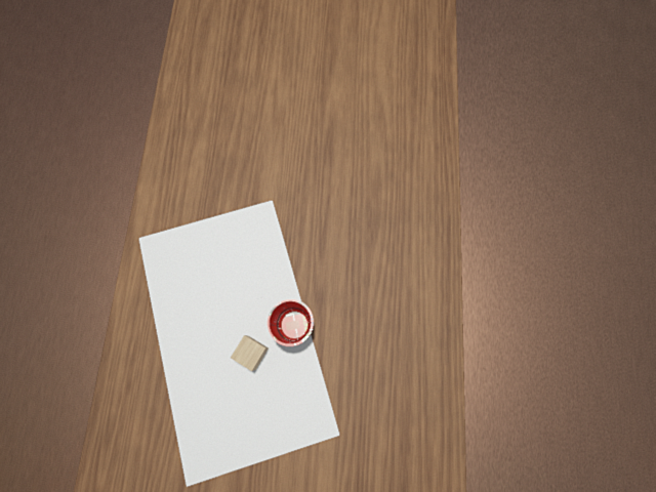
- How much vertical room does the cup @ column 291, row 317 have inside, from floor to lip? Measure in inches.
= 3.5
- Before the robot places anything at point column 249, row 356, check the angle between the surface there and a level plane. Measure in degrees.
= 0
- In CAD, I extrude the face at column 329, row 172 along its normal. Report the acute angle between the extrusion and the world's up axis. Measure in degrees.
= 0
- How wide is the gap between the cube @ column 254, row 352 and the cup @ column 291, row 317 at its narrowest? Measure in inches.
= 1.0
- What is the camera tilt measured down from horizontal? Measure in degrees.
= 76
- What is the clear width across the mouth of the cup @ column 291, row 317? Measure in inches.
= 2.7
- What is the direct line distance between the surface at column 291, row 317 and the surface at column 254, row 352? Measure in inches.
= 3.7
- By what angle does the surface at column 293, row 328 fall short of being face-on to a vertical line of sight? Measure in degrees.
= 0
